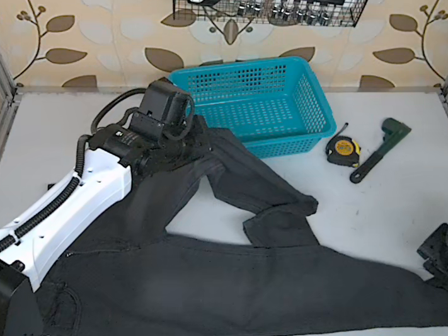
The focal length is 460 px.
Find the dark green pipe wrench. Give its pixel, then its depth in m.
(393, 129), 1.128 m
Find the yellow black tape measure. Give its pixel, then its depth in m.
(343, 150), 1.072 m
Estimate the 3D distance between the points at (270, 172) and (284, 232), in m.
0.147
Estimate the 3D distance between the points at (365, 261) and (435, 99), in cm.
54.8
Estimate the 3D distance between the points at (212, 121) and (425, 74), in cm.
58.7
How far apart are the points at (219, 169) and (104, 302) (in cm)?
33.7
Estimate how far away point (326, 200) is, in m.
1.082
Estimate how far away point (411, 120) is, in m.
1.162
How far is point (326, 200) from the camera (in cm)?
108.1
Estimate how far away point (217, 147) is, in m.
0.855
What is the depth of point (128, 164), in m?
0.566
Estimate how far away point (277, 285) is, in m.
0.888
